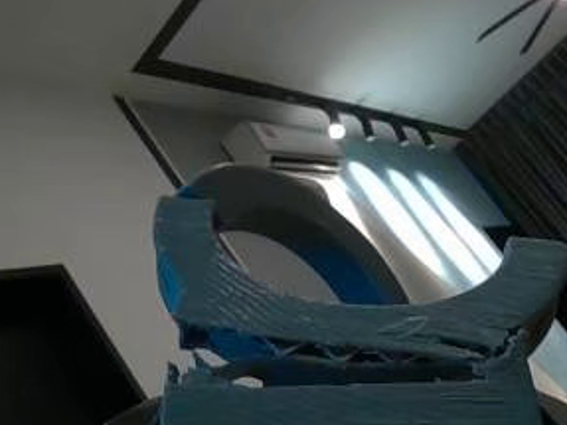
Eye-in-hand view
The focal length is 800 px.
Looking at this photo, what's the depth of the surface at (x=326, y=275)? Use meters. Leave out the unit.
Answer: 0.130
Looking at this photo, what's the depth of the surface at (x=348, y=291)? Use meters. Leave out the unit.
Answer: 0.129
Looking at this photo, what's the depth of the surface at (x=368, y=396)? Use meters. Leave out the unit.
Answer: 0.091
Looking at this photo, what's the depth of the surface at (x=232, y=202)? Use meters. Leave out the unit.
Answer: 0.124
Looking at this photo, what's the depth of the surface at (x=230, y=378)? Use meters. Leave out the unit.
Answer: 0.099
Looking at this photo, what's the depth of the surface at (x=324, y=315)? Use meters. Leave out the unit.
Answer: 0.100
